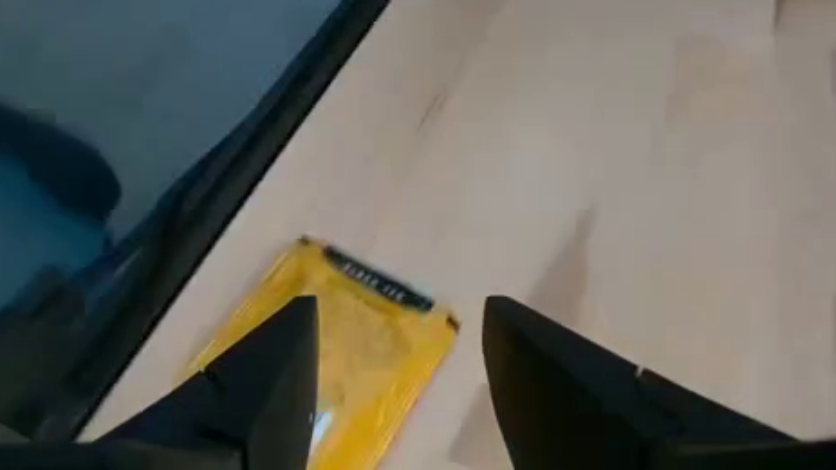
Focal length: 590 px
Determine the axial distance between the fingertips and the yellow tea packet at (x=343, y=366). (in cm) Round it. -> 6 cm.
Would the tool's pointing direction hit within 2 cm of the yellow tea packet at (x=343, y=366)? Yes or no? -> No.
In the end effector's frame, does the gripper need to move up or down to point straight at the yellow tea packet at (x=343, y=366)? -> Down.
